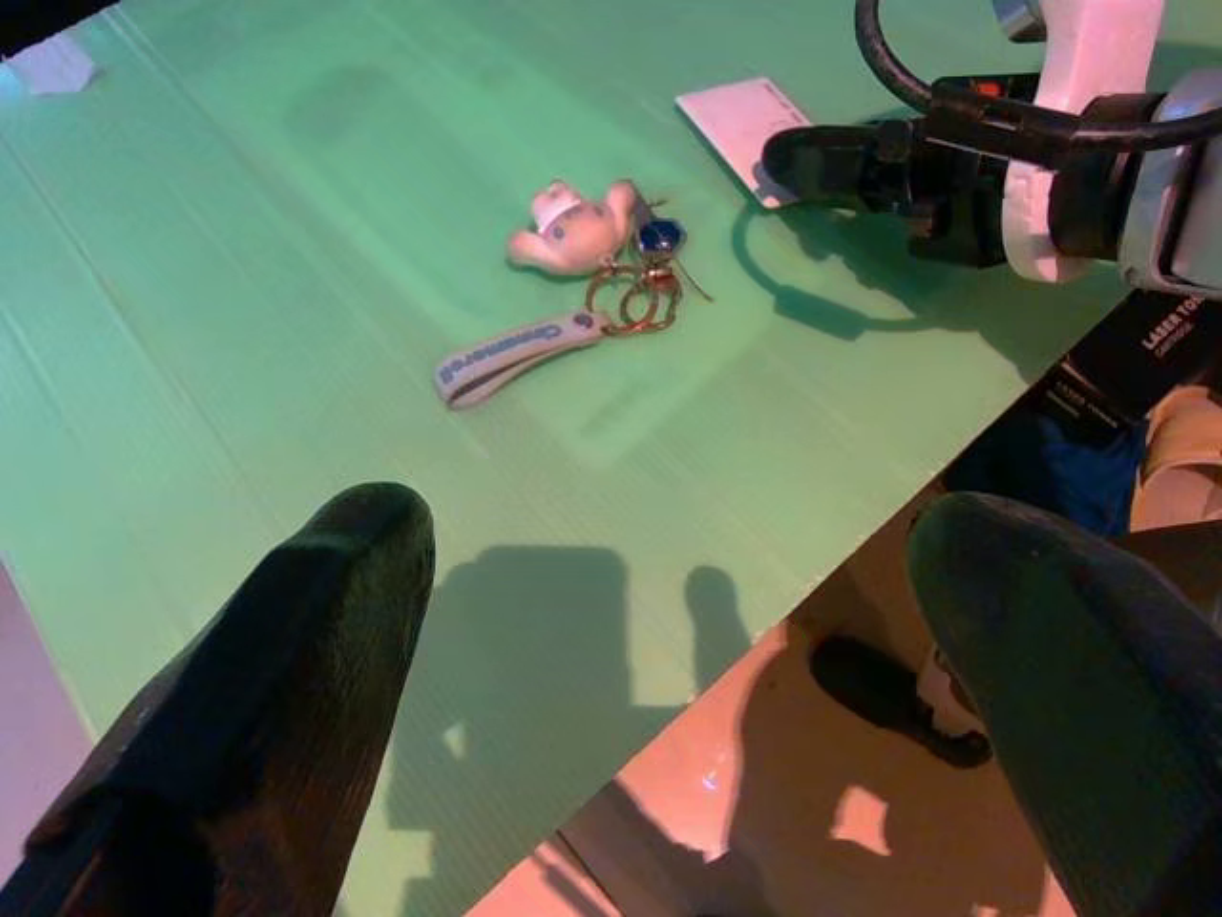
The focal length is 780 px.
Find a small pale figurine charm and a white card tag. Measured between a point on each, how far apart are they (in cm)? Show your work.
Small pale figurine charm: pixel (579, 237), depth ≈ 29.5 cm
White card tag: pixel (472, 373), depth ≈ 27.8 cm
Gap across the image ≈ 6.6 cm
Depth gap = 29.5 − 27.8 = 1.7 cm
Total distance = √(gap across the image² + depth gap²) = √(6.6² + 1.7²) = 6.8 cm
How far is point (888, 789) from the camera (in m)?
0.751
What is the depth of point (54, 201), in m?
0.344
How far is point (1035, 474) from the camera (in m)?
0.849
